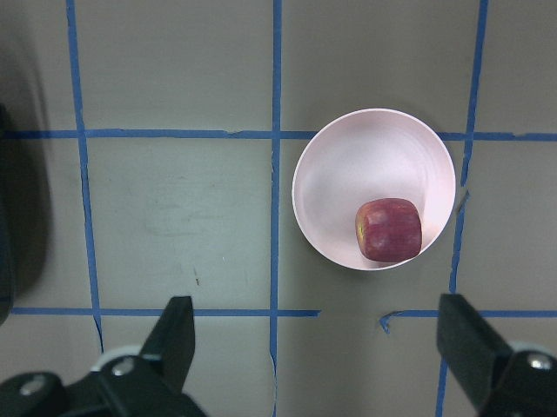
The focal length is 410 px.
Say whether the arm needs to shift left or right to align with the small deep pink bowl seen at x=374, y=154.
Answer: Right
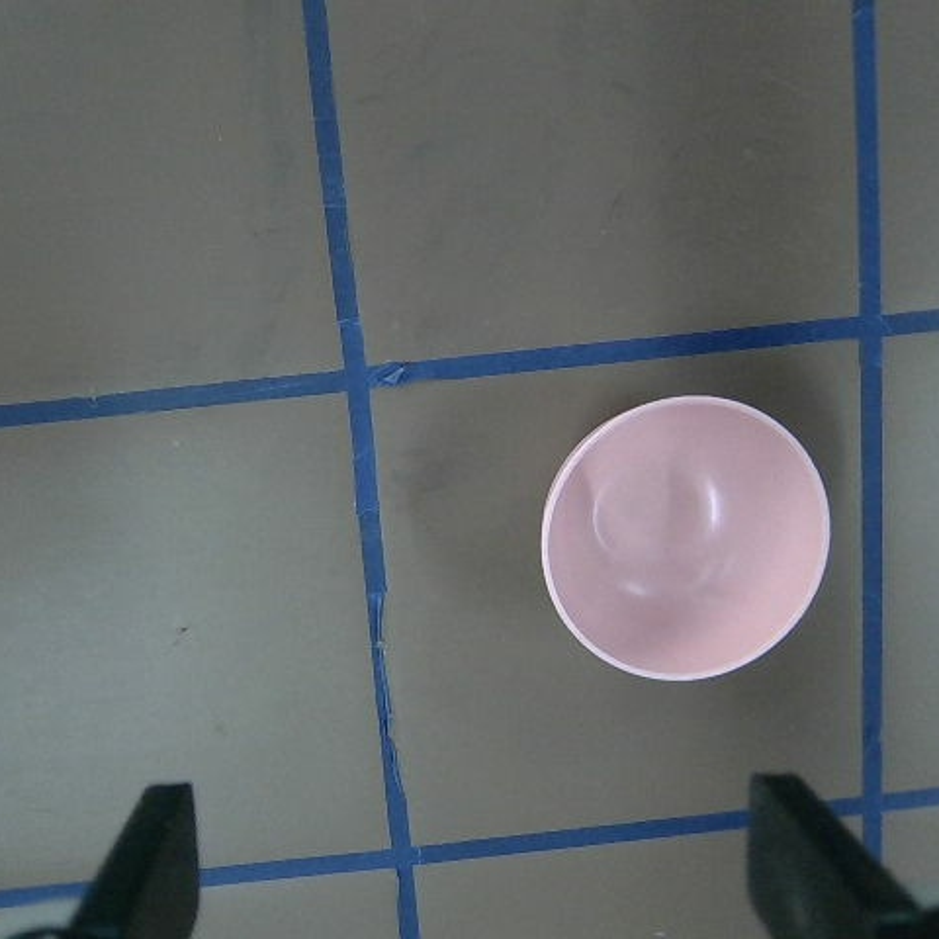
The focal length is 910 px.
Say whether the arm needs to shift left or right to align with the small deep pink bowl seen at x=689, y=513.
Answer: Right
